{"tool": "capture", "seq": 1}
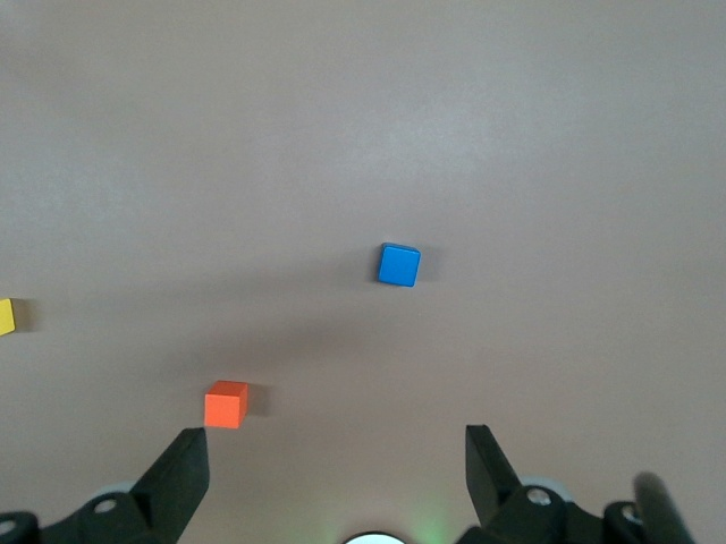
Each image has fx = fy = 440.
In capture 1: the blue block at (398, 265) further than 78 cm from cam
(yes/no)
No.

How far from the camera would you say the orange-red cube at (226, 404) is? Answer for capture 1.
62.7 cm.

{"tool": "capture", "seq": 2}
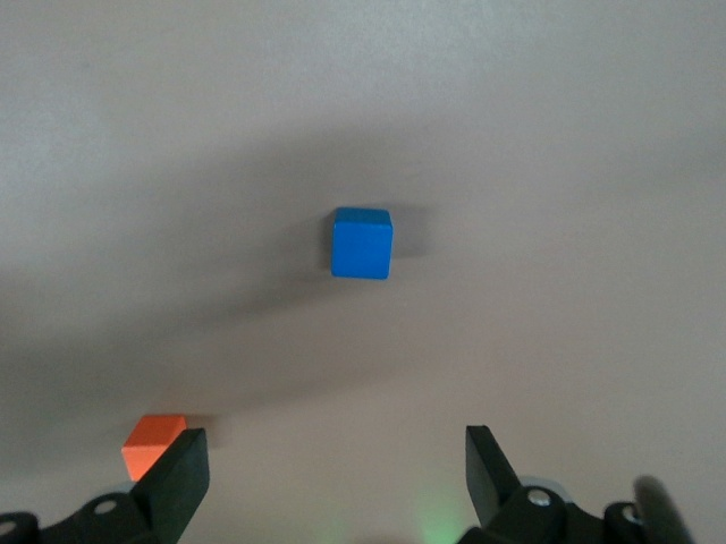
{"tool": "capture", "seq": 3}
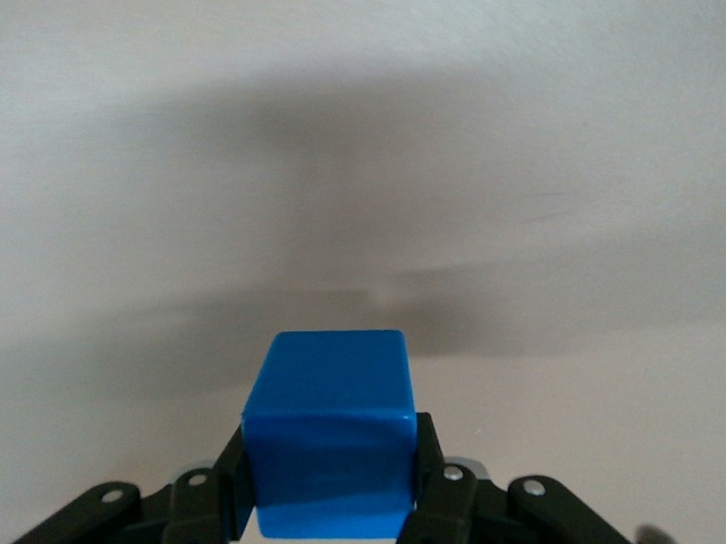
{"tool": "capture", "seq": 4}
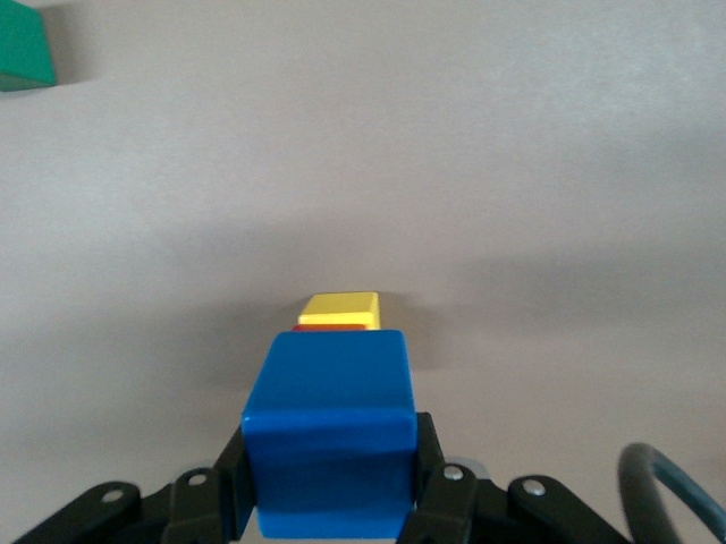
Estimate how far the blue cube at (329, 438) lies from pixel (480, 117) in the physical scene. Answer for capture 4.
24.4 cm.

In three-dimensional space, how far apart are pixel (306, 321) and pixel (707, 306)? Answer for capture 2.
41.4 cm.

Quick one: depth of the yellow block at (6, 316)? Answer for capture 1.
63.9 cm.

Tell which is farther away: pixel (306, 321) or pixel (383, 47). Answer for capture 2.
Pixel (306, 321).

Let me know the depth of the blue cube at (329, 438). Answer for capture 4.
12.7 cm.

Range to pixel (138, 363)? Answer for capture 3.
25.0 cm.

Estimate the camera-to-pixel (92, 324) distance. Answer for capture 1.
65.9 cm.

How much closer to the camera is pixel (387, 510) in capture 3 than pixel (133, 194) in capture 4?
19.9 cm.

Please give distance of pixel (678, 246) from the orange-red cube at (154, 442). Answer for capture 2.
56.8 cm.

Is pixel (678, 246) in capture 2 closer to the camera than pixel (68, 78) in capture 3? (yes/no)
No.

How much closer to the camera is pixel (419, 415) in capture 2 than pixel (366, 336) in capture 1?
15.7 cm.

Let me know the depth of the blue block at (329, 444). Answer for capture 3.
12.7 cm.

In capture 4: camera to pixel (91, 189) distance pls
33.3 cm.

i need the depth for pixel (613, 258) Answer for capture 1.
63.8 cm.

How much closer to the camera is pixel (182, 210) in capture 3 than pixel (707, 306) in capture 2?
24.2 cm.

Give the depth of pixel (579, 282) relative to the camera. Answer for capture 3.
20.9 cm.

